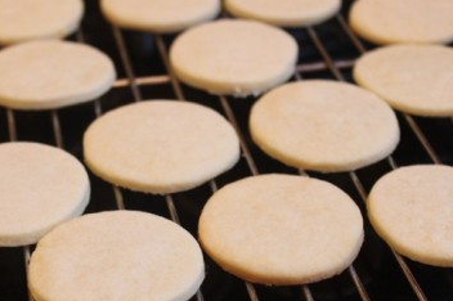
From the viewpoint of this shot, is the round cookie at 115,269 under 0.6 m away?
Yes.
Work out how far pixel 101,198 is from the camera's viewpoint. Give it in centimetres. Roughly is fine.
52 cm.
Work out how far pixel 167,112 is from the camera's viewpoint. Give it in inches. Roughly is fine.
21 in.
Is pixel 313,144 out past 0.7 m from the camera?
No.
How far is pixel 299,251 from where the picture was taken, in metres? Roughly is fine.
0.46 m.
